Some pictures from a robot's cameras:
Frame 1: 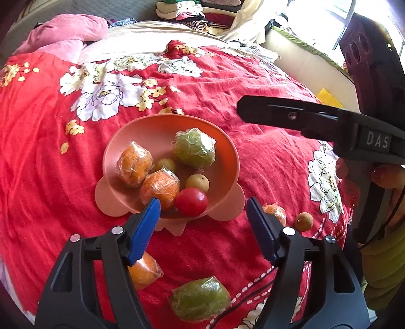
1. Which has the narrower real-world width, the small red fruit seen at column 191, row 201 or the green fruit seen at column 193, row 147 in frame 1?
small red fruit
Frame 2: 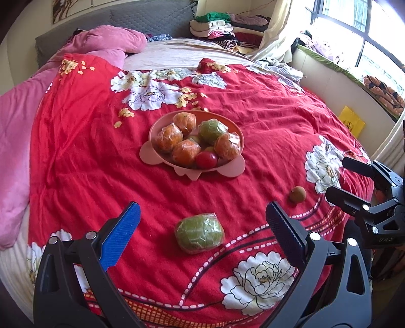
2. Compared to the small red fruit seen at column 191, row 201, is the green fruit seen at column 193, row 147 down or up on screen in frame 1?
up
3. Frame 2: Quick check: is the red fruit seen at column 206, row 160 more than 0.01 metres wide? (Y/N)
Y
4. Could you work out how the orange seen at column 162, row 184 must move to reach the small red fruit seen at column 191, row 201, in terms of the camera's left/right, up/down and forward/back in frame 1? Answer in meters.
right by 0.028; down by 0.015; back by 0.002
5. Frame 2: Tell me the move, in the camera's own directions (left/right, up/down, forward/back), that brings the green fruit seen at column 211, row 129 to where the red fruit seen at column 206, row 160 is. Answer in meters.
left by 0.010; down by 0.048; back by 0.027
